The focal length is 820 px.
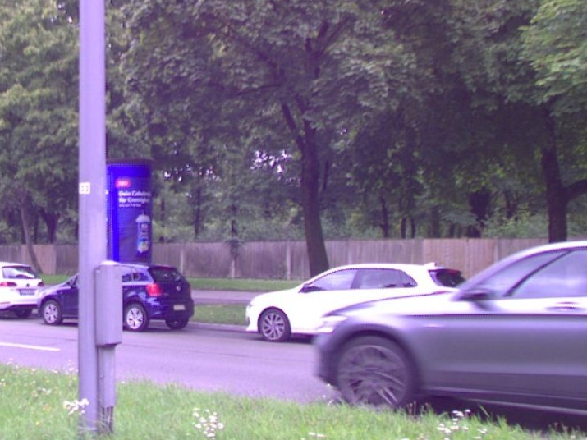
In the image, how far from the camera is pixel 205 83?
52.0ft

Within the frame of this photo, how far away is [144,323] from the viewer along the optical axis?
16762mm

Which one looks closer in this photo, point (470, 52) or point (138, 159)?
point (470, 52)

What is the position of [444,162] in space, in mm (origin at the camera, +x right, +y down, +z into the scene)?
(4015, -1529, 23997)

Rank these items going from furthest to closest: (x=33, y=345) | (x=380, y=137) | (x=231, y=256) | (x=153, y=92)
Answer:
1. (x=231, y=256)
2. (x=380, y=137)
3. (x=153, y=92)
4. (x=33, y=345)

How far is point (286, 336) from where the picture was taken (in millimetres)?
15222

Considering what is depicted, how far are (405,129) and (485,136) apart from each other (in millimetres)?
5264

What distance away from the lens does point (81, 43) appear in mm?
4732

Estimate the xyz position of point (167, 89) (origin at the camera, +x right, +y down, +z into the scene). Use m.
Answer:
(-2.58, -2.60, 16.64)

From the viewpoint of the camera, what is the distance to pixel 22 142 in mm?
25804

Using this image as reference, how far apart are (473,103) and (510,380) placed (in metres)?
13.9

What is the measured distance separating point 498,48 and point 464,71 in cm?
78

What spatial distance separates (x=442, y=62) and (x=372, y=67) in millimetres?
3174

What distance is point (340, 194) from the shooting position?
42429mm

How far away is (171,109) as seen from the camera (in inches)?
647

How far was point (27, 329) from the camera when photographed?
17092 mm

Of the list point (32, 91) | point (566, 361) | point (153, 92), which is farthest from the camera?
point (32, 91)

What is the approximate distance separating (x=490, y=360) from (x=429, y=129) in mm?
14750

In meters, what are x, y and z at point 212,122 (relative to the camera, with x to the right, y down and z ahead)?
(-1.90, -2.19, 19.00)

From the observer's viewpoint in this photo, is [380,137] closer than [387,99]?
No

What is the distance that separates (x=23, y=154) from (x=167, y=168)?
9.13 m

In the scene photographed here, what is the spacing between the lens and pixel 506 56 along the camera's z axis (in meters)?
19.1

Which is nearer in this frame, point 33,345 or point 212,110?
point 33,345
